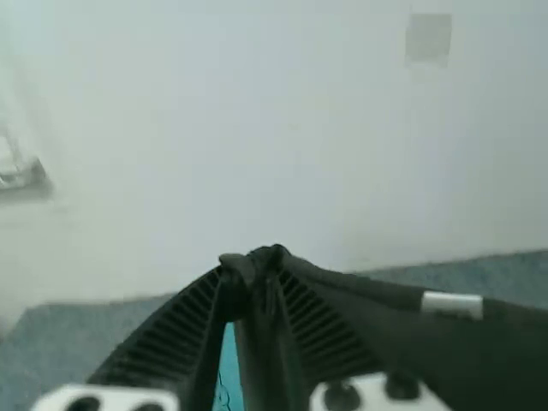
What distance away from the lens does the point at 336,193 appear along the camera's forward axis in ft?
1.903

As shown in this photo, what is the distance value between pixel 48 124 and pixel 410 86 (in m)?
0.446

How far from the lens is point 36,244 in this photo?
0.566 m

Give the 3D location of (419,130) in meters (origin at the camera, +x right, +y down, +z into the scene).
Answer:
(0.208, -0.097, 0.526)

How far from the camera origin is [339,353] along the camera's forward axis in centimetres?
8.8

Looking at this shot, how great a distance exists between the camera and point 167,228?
0.572 m

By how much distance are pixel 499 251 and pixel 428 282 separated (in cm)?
15.3

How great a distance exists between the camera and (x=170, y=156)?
0.513m

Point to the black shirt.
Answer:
(386,325)

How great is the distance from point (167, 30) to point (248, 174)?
0.668ft

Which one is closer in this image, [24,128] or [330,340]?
[330,340]

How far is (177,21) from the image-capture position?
16.69 inches

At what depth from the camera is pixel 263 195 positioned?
0.561m

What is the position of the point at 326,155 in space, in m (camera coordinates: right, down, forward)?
(0.085, -0.065, 0.537)

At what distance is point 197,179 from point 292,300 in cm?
44.3

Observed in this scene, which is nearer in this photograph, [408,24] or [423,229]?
[408,24]

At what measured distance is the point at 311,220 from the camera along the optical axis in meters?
0.605

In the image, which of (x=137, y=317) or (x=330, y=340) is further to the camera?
(x=137, y=317)
